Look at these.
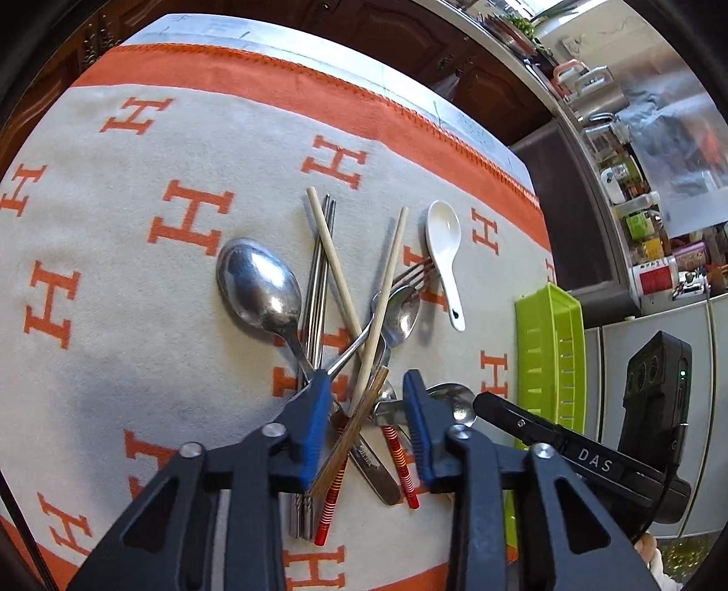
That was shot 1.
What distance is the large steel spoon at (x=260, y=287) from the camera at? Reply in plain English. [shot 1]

The range from the camera to the large steel spoon at (x=260, y=287) is 14.0 cm.

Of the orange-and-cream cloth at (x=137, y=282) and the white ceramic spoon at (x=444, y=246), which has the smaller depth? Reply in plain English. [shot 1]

Between the orange-and-cream cloth at (x=137, y=282) and the white ceramic spoon at (x=444, y=246), the lens is nearest to the orange-and-cream cloth.

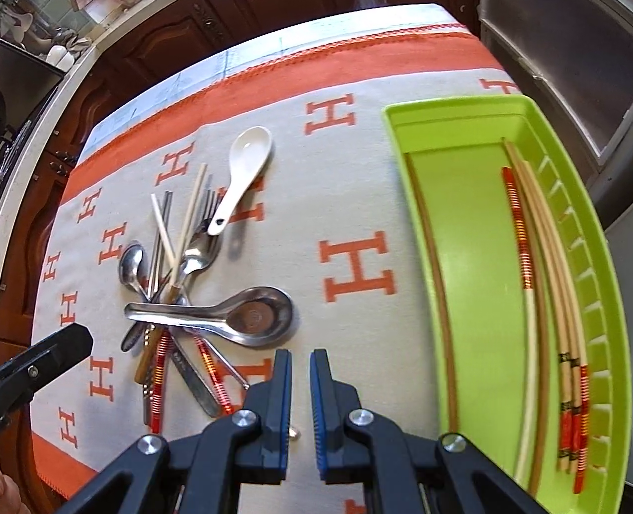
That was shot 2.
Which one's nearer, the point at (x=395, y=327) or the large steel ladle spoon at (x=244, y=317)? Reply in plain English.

Between the point at (x=395, y=327) and the large steel ladle spoon at (x=244, y=317), the one more in the foreground is the point at (x=395, y=327).

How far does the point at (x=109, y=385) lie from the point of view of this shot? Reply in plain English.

The point at (x=109, y=385) sits 22.5 cm from the camera.

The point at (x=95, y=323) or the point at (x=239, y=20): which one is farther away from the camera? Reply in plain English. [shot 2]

Between the point at (x=239, y=20) and the point at (x=95, y=323), the one that lies farther from the camera is the point at (x=239, y=20).

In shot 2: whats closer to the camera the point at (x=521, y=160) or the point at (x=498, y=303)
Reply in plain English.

The nearer to the camera, of the point at (x=521, y=160) and the point at (x=498, y=303), is the point at (x=498, y=303).

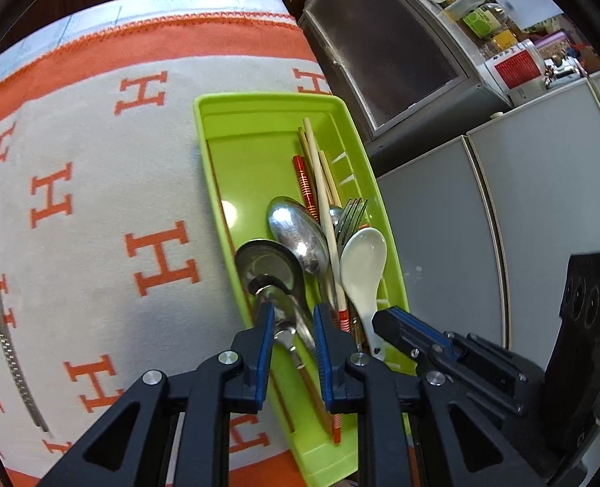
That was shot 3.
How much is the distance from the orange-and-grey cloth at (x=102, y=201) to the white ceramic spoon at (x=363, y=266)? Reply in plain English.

The distance separating the orange-and-grey cloth at (x=102, y=201) and the white ceramic spoon at (x=363, y=266) is roughly 20.0 cm.

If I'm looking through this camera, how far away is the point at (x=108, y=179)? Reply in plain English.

The point at (x=108, y=179) lies at roughly 14.1 cm from the camera.

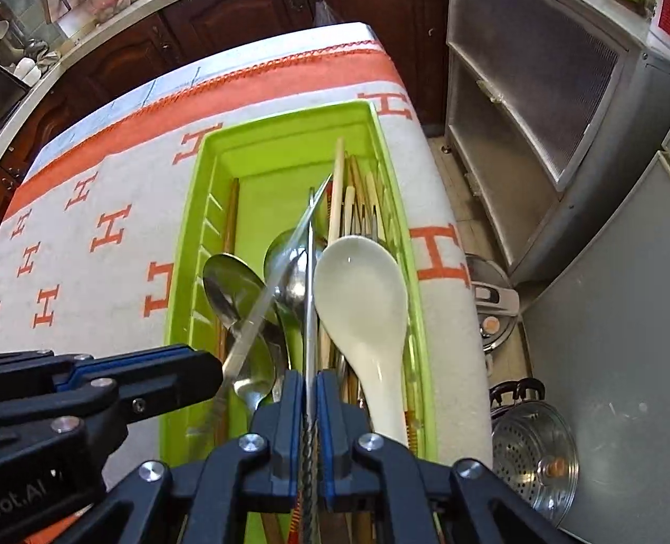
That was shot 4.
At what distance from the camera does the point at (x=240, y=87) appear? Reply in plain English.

The point at (x=240, y=87) appears at a camera distance of 30.7 cm.

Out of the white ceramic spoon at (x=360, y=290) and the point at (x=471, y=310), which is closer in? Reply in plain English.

Measured from the camera, the closer of the white ceramic spoon at (x=360, y=290) and the point at (x=471, y=310) is the white ceramic spoon at (x=360, y=290).

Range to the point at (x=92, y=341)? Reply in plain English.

In this image, the depth of the point at (x=92, y=341) is roughly 19.7 cm.

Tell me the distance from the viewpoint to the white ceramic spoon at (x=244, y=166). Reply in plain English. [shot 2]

The camera sees the white ceramic spoon at (x=244, y=166) at a depth of 25.3 cm.

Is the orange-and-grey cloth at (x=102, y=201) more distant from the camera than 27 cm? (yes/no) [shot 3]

no

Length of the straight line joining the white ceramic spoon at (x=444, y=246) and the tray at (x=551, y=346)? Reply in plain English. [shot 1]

The estimated distance from the tray at (x=551, y=346) to the white ceramic spoon at (x=444, y=246) is 14.4 cm.

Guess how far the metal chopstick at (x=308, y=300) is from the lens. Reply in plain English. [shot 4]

Measured from the camera, the metal chopstick at (x=308, y=300) is 14.3 cm away.

